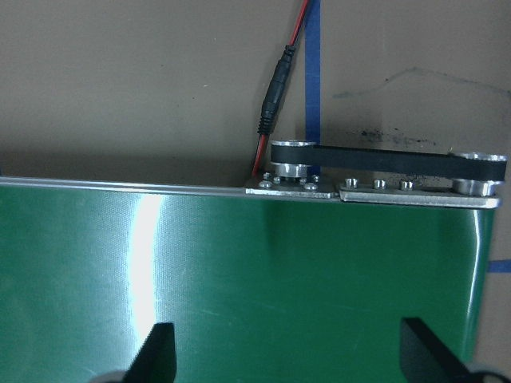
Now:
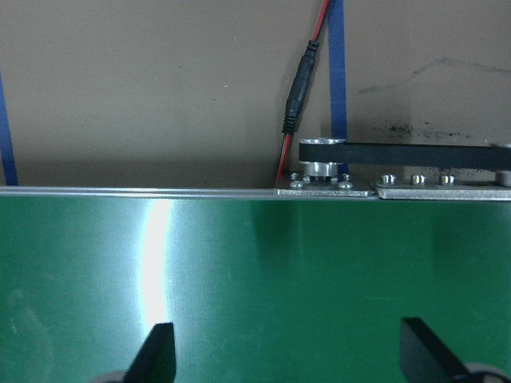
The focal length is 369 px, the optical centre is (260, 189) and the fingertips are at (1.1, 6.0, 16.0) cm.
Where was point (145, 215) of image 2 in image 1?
[134, 211]
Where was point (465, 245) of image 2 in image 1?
[419, 248]
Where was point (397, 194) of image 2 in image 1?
[357, 197]
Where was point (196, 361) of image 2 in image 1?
[189, 360]
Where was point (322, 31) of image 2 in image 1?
[299, 37]
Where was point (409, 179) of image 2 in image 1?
[372, 183]
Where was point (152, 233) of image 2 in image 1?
[140, 229]
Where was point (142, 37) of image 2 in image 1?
[125, 35]
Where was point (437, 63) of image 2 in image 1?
[408, 72]
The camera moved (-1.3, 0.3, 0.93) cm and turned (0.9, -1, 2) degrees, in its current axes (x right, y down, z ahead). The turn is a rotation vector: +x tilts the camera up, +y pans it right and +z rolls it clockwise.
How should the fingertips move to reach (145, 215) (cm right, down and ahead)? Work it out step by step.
Same point in image 1: (134, 211)
Lens distortion: small
Corrected for the turn = (134, 211) rotated by (-0.9, 1, -2) degrees = (142, 221)
Disparity in y = 221 - 215 = 6 px, too small to triangulate
Estimated depth: about 19.9 cm
Right of the camera = (x - centre x) * depth / focal length = (145 - 260) * 19.9 / 369 = -6.2 cm
Down from the camera = (y - centre y) * depth / focal length = (215 - 189) * 19.9 / 369 = 1.4 cm
From the fingertips = (right, down, depth) - fingertips = (-6.2, 1.4, 19.9) - (1.1, 6.0, 16.0) = (-7.3, -4.6, 3.9) cm
If I closed now, would that point be between the fingertips? no
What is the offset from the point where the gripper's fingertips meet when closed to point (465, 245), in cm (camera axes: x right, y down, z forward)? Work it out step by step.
Same point in image 1: (419, 248)
Lens distortion: small
Corrected for the turn = (419, 248) rotated by (-0.9, 1, -2) degrees = (429, 249)
Disparity in x = 429 - 465 = -36 px
Pixels from centre = 429 - 260 = 169 px
Depth = (focal length * move right - pixels from centre * move ahead) / disparity = (369 * (-1.3) - 169 * 0.93) / (-36) = (-479.7 - 157.17) / (-36) = -636.87 / (-36) = 17.7 cm
Right of the camera = (x - centre x) * depth / focal length = (465 - 260) * 17.7 / 369 = 9.8 cm
Down from the camera = (y - centre y) * depth / focal length = (245 - 189) * 17.7 / 369 = 2.7 cm
From the fingertips = (right, down, depth) - fingertips = (9.8, 2.7, 17.7) - (1.1, 6.0, 16.0) = (8.7, -3.3, 1.7) cm
If I closed now, would that point be between the fingertips? no
